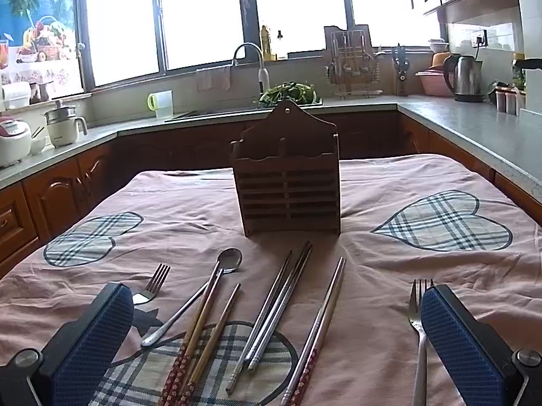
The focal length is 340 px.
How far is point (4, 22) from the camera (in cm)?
139.1
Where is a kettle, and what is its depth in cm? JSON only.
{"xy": [465, 66], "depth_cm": 135.7}
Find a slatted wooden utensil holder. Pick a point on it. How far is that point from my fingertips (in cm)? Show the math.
Where the fingertips would meet: pixel (279, 280), depth ≈ 12.9 cm
Slatted wooden utensil holder: pixel (286, 161), depth ≈ 45.2 cm
Ahead = object depth − fingertip depth = 45.2 − 12.9 = 32.3 cm
Right of the fingertips ≈ 1.1 cm
Down from the fingertips ≈ -6.8 cm
Total distance = √(ahead² + right² + down²) = √(32.3² + 1.1² + (-6.8)²) = 33.0 cm
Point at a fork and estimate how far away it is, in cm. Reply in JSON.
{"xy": [418, 405], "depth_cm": 19.3}
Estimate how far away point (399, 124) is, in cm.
142.6
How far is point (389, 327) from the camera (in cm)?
27.6
